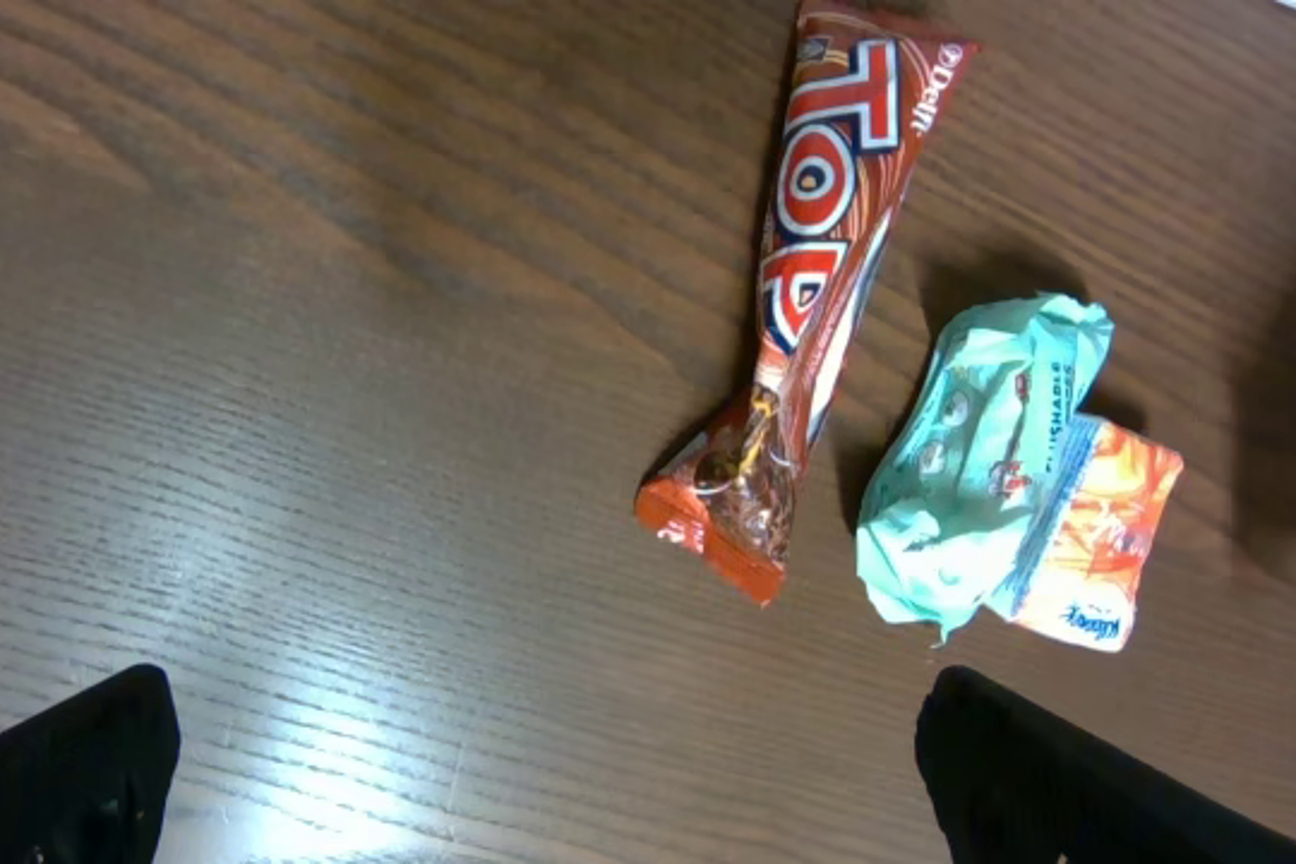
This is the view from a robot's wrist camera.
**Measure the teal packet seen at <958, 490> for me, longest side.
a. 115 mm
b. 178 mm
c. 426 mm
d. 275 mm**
a

